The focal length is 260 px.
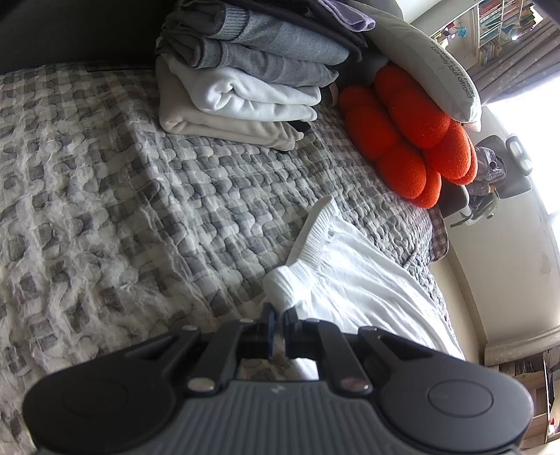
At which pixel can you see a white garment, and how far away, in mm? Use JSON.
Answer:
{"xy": [353, 280], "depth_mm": 288}

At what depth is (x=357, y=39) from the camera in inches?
8.52

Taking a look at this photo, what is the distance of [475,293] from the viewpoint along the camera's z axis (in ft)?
6.080

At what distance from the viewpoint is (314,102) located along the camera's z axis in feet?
0.960

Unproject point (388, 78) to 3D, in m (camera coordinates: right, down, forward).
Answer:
(0.246, -0.371, 0.452)

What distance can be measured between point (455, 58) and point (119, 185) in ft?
7.488

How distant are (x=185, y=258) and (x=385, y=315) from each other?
23.9cm

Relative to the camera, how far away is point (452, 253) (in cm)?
191.6

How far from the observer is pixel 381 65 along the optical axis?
52.1cm

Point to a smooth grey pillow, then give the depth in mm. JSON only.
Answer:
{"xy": [431, 67], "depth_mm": 351}

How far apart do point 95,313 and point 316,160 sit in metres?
0.344

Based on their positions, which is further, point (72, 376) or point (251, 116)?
point (251, 116)

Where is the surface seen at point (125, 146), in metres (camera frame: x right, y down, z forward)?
(-0.136, -0.090, 0.195)

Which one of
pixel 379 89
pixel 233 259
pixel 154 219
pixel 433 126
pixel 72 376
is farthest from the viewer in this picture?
pixel 379 89

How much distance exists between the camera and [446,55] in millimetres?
333

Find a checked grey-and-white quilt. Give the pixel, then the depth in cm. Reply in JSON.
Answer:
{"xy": [122, 196], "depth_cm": 18.3}

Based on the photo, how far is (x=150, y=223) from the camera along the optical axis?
0.179 m

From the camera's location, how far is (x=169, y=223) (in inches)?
7.23

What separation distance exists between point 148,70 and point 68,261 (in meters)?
0.277

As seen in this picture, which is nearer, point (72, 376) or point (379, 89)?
point (72, 376)
